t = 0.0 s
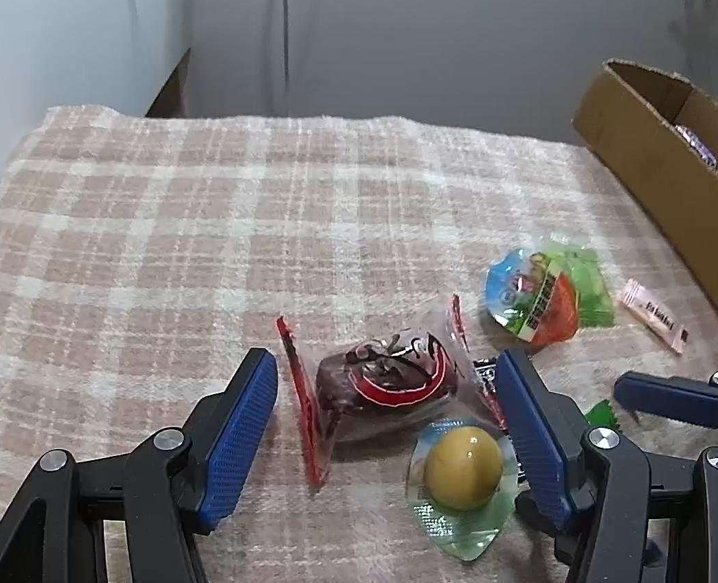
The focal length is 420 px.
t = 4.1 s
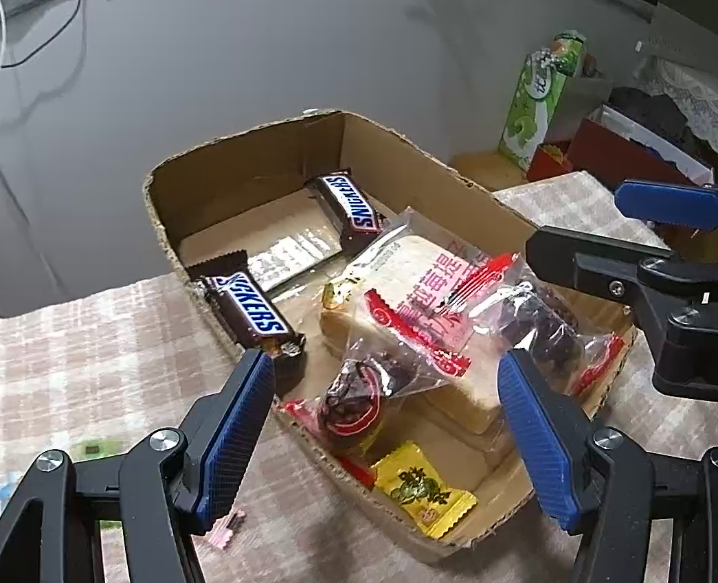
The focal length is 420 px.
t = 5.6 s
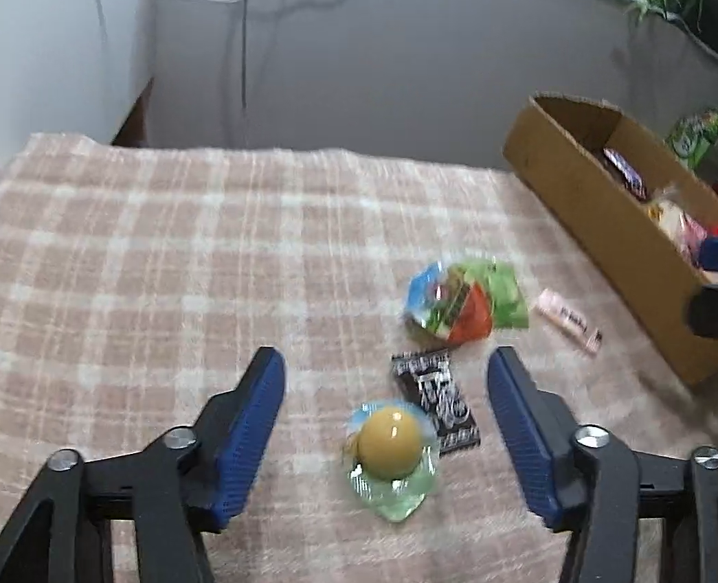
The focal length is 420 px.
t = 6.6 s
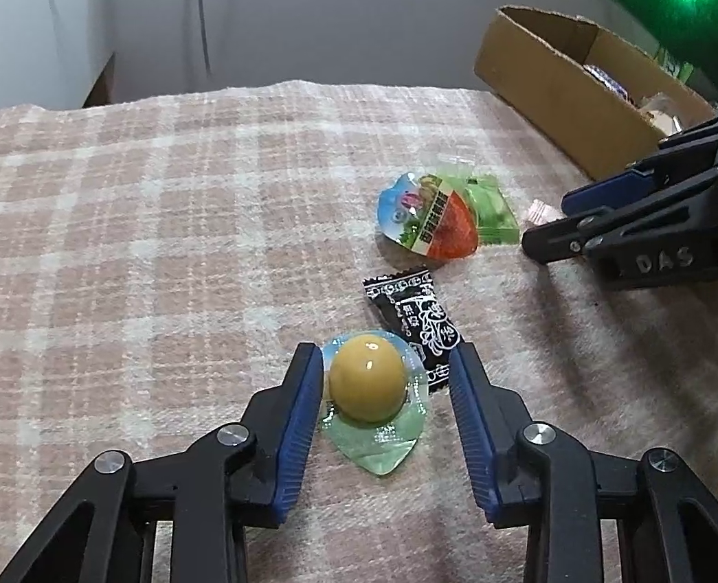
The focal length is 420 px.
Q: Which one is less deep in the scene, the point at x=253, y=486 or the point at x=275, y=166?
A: The point at x=253, y=486.
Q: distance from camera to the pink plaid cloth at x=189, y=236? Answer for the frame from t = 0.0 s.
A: Around 17.1cm.
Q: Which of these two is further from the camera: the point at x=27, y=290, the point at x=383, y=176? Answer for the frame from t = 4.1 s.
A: The point at x=27, y=290 is the farther one.
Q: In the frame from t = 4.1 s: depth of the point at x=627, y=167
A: Estimated at 62.7cm.
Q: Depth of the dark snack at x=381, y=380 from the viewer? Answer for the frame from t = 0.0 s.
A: Close to 11.6cm.
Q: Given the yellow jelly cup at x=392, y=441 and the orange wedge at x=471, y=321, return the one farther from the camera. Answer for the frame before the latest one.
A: The orange wedge, by depth.
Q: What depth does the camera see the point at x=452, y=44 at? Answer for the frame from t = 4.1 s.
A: About 62.2cm.
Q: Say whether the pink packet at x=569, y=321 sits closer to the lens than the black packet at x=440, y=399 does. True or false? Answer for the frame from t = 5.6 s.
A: False
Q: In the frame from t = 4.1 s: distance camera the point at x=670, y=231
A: Looks like 63.2cm.
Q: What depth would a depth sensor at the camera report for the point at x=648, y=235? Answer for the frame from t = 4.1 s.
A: About 32.5cm from the camera.
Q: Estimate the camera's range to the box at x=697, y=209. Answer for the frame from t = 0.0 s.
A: I'd say 18.4cm.
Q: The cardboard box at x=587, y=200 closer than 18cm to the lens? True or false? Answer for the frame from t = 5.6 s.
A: False
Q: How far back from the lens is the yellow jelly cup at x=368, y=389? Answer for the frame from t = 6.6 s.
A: About 12.8cm.
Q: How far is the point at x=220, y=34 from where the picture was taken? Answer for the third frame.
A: About 51.4cm.
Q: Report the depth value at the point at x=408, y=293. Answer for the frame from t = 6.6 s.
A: Roughly 16.0cm.
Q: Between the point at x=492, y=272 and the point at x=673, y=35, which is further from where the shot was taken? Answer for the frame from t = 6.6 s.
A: Farther: the point at x=492, y=272
